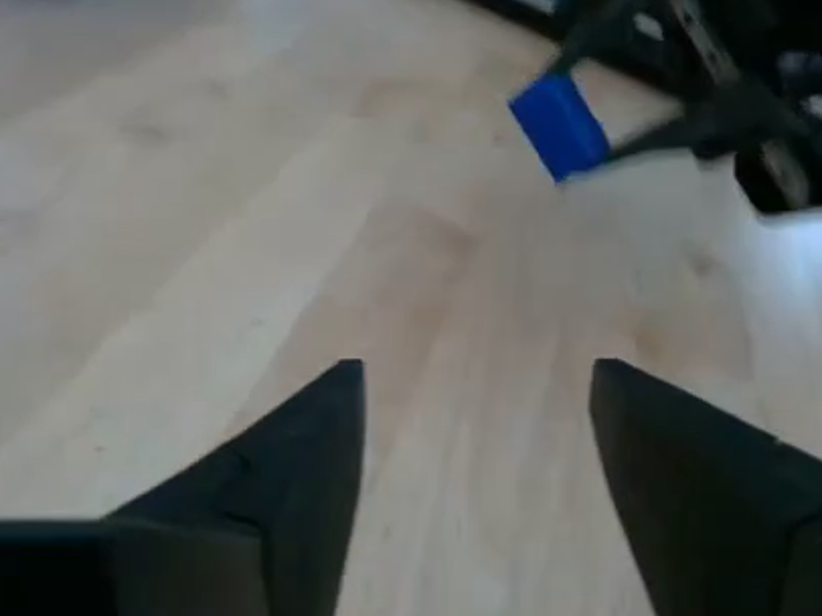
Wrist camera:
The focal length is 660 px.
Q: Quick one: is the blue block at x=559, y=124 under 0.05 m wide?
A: yes
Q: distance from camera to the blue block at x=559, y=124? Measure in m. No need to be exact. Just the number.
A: 0.23
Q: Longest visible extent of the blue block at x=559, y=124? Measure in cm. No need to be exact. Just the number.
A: 4
